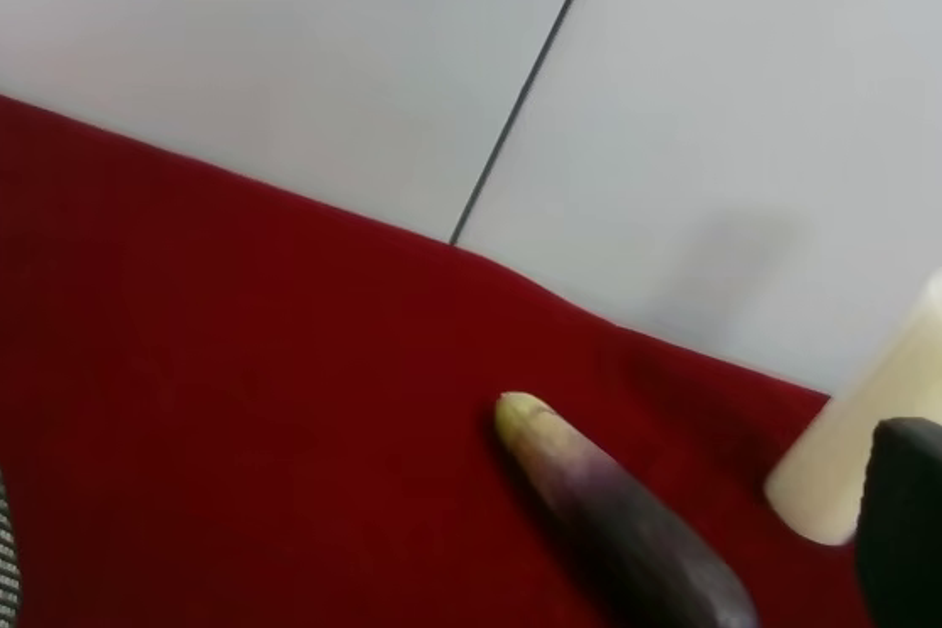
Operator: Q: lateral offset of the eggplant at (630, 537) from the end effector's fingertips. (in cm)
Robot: 9.4 centimeters right
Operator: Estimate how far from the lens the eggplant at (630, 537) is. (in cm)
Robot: 43.9 centimeters
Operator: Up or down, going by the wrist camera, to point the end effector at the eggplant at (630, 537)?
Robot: down
